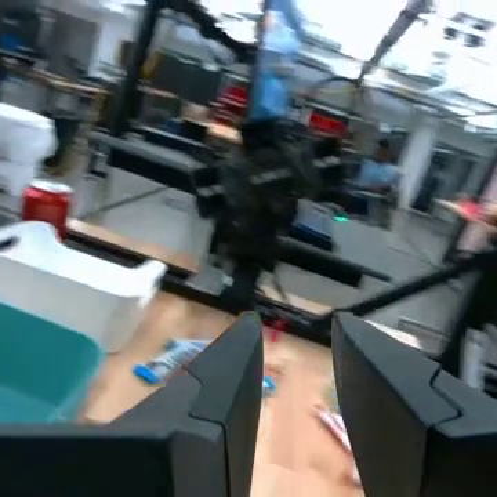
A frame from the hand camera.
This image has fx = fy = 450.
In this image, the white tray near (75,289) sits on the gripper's left.
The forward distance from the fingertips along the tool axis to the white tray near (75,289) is 34.1 cm.
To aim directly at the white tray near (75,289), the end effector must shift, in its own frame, down.
